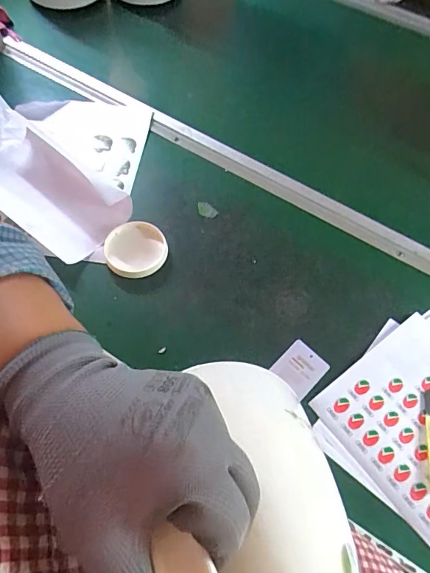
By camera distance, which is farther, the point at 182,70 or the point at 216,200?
the point at 182,70

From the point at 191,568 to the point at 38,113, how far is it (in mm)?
632

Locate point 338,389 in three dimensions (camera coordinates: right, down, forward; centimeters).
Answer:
(14.1, 11.8, 48.7)

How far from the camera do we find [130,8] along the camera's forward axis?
729 millimetres

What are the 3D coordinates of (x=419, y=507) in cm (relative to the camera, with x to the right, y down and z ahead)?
(20.9, 22.5, 43.5)

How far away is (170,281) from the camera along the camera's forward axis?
0.550 m

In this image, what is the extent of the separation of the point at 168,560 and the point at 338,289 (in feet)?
1.398

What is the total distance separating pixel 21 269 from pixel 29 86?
545 millimetres

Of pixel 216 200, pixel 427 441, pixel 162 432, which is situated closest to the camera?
pixel 162 432

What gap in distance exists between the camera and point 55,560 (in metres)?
0.206

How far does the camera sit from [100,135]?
2.085 ft

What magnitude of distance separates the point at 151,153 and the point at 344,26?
46.2 centimetres

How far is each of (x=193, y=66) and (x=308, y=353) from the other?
536 mm

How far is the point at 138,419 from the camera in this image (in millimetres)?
183

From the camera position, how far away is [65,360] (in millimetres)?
213

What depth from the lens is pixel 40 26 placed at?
0.698 meters

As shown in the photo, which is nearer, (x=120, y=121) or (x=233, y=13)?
(x=120, y=121)

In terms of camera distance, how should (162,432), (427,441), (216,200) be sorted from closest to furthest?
(162,432)
(427,441)
(216,200)

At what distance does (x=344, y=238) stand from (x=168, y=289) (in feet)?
0.810

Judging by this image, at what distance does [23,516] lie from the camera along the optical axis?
0.200m

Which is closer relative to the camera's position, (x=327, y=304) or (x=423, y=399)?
(x=423, y=399)

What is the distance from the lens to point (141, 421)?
0.597 feet

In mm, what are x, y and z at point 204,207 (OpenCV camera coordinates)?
(-15, -110, 593)
